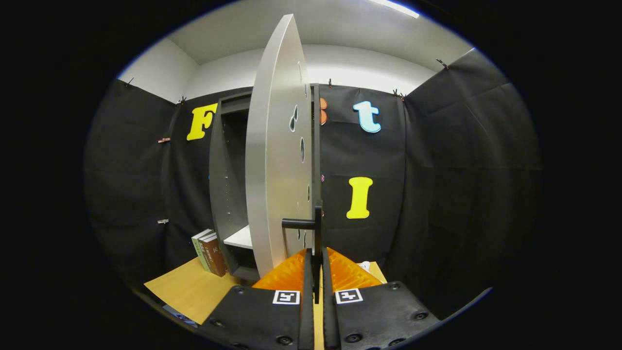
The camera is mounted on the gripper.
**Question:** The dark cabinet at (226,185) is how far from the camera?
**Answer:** around 19.4 in

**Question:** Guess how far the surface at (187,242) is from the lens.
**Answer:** around 29.6 in

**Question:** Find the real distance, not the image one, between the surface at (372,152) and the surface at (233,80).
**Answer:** around 44.8 in

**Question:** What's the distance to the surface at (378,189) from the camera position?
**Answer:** around 36.2 in

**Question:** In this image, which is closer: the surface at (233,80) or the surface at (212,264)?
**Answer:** the surface at (212,264)

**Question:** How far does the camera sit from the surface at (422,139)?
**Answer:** around 31.1 in

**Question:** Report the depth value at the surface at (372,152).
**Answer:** around 35.6 in

